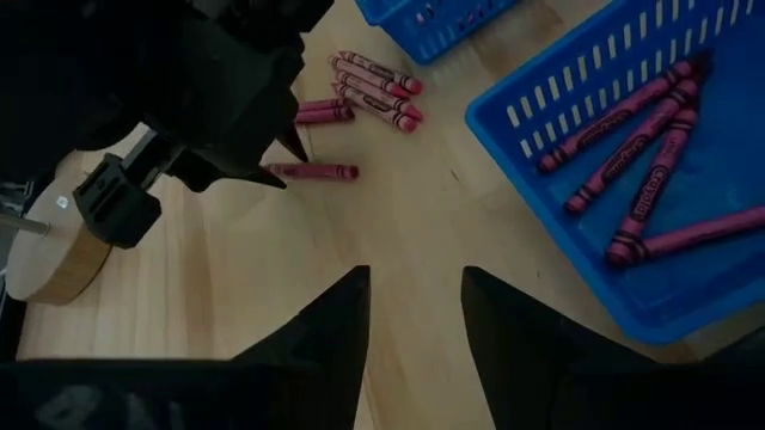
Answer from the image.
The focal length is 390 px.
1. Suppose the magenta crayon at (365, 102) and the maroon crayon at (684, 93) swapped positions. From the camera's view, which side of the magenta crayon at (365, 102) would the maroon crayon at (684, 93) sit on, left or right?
Left.
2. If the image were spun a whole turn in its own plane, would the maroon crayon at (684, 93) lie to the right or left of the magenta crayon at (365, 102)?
Right.
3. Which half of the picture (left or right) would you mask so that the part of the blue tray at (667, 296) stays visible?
Left.
